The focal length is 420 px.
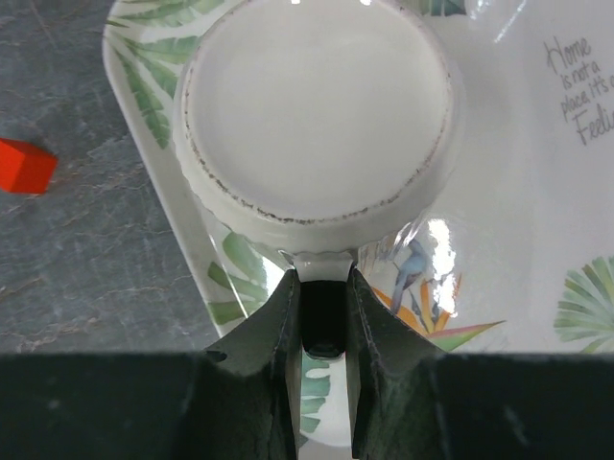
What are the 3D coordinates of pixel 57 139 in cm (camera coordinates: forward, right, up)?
(26.9, -15.7, 5.7)

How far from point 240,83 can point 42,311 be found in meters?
0.242

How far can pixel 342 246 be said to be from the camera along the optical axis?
112 millimetres

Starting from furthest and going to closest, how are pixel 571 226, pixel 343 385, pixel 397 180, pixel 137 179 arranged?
pixel 137 179
pixel 343 385
pixel 571 226
pixel 397 180

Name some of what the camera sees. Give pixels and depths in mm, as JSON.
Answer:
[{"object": "white ribbed mug", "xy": [314, 105], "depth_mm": 111}, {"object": "red block", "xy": [15, 165], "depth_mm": 247}, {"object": "leaf-print tray", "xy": [538, 212], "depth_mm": 215}]

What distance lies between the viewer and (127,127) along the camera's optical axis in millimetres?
261

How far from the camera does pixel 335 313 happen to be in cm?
12.8

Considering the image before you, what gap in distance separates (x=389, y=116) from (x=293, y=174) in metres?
0.030

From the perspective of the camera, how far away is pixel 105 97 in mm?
263

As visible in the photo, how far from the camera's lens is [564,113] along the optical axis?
210 millimetres

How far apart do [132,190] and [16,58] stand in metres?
0.114

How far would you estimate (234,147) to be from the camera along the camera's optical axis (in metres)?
0.111

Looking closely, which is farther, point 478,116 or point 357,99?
point 478,116

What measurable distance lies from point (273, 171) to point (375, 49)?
43mm

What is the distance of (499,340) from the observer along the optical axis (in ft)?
0.730

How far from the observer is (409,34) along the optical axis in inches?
4.37

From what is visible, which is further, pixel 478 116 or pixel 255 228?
pixel 478 116

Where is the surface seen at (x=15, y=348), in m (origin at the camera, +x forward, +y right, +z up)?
(0.282, -0.191, -0.078)
